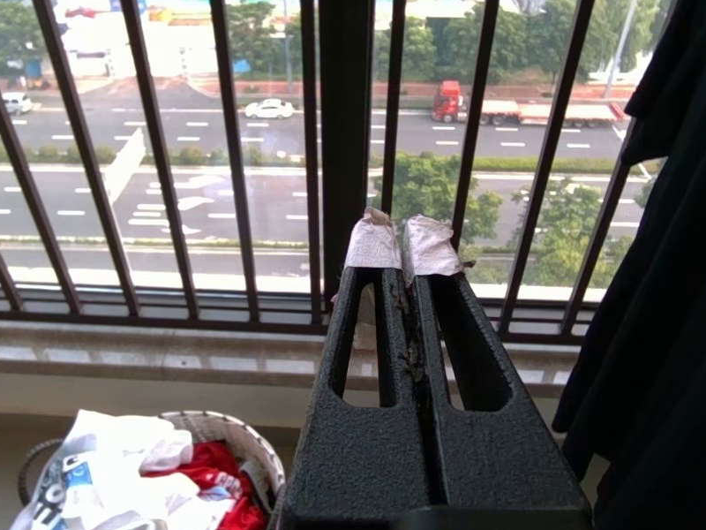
What is the true 3D distance from the point at (558, 47) to the garment seen at (109, 492) (metres)?
I'd say 0.877 m.
What is the true 3D distance from the point at (186, 358) to the point at (82, 291) (metres)?
I'd say 0.262 m.
What is the true 3D distance from the point at (4, 472) to the point at (615, 215) (metres)?
I'd say 1.323 m.
What is the true 3D distance from the point at (273, 26) to the point at (60, 181) (metres)?
I'd say 0.491 m.
Determine whether the garment seen at (109, 492) is positioned at a distance of less than 1 m from the camera. Reply YES or NO.
YES
Please tell me the depth of the point at (60, 181) as seen from the camera. (in metres)
The depth is 1.013 m.
